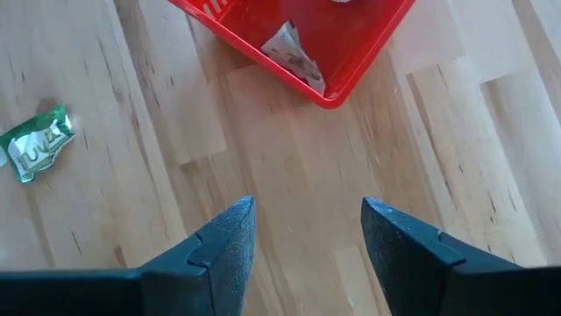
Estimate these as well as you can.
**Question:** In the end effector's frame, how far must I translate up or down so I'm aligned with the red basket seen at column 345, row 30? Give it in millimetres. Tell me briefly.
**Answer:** The gripper should go 70 mm up.

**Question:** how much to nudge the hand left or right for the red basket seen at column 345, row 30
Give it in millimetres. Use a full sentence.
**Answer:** I need to move sideways to line up with the red basket seen at column 345, row 30, and the move is 30 mm right.

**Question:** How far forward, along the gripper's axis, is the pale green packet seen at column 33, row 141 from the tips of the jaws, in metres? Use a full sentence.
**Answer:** Along the tool axis, the pale green packet seen at column 33, row 141 sits beyond the tool tip by 0.082 m.

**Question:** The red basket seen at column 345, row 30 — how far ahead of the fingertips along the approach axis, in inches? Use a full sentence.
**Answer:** Along the gripper's pointing direction, the red basket seen at column 345, row 30 lies ahead of the fingertips by 4.7 in.

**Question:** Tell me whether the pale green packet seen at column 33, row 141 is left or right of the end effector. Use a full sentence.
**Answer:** In the photo, the pale green packet seen at column 33, row 141 is found to the left of the gripper.

